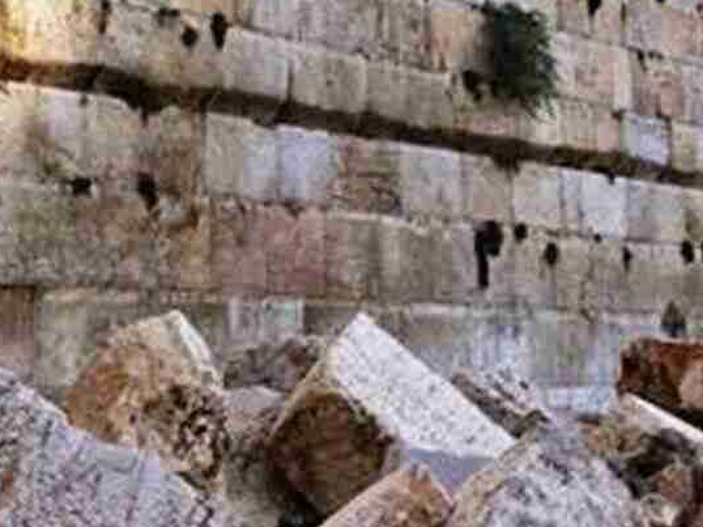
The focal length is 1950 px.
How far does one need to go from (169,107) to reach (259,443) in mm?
2970

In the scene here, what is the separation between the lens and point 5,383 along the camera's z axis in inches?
157

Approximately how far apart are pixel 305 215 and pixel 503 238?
1.48m

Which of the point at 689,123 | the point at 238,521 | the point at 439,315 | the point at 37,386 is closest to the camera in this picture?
the point at 238,521

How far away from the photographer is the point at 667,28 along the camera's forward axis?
11029 mm

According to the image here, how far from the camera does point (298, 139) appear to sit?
838cm

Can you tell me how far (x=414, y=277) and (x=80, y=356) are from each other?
80.9 inches

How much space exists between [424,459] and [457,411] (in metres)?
0.61

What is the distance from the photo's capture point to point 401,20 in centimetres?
901

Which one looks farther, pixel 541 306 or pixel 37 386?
pixel 541 306

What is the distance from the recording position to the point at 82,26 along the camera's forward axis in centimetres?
746

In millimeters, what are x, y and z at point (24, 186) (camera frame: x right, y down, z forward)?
(-1208, -286, 7220)

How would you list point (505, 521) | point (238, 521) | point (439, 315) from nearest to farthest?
1. point (505, 521)
2. point (238, 521)
3. point (439, 315)

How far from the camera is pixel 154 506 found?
12.3 ft

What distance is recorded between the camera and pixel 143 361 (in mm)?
4908

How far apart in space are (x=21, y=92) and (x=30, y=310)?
811 millimetres

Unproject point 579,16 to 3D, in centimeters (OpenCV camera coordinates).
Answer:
(122, -132, 1033)

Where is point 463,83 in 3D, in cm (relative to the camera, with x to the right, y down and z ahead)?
(54, -87, 938)

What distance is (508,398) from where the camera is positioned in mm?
6089

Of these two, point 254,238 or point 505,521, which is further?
point 254,238

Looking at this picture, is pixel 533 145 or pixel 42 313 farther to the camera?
pixel 533 145

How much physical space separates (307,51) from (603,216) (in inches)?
96.7

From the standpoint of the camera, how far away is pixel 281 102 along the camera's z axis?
829cm
